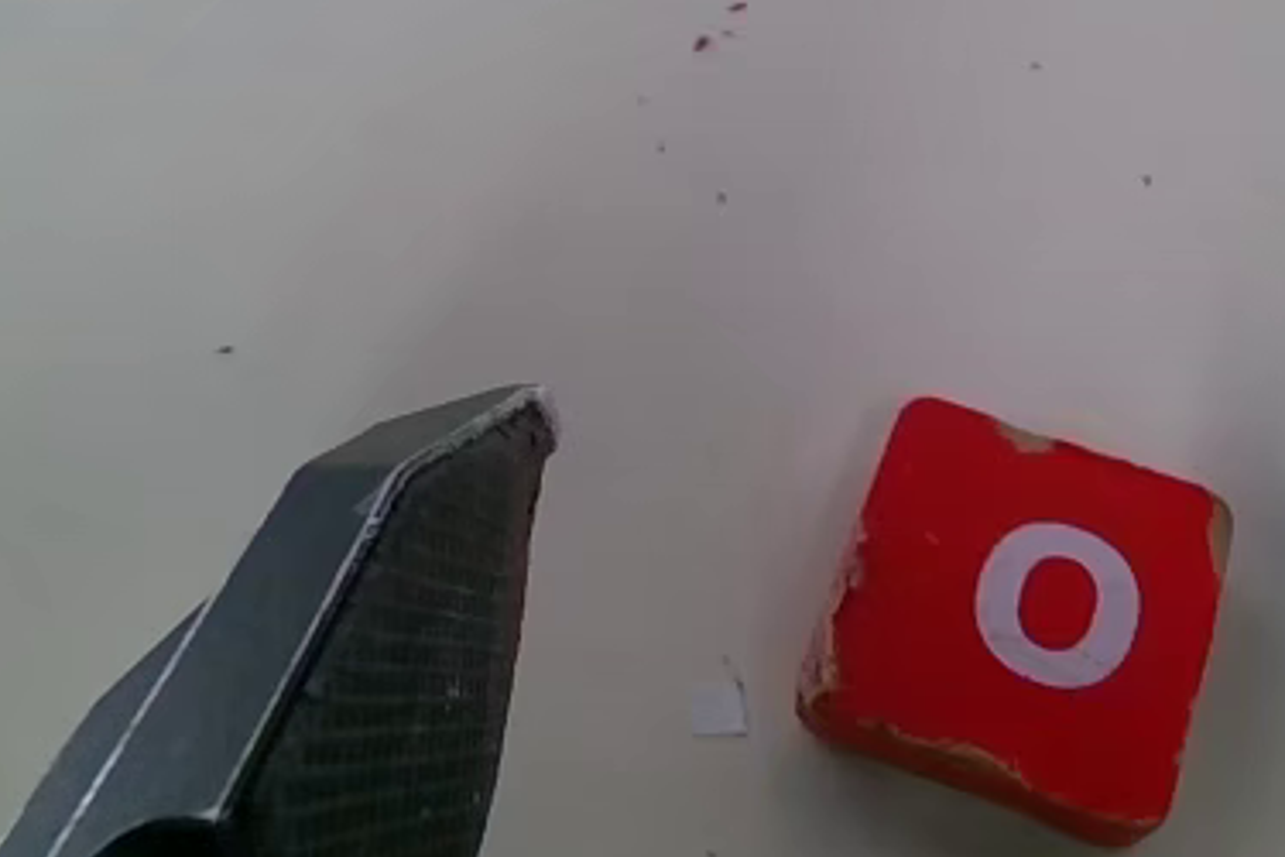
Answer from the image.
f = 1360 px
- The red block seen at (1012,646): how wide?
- 1.2 in wide.
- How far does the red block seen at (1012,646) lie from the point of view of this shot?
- Estimated at 4.5 in.
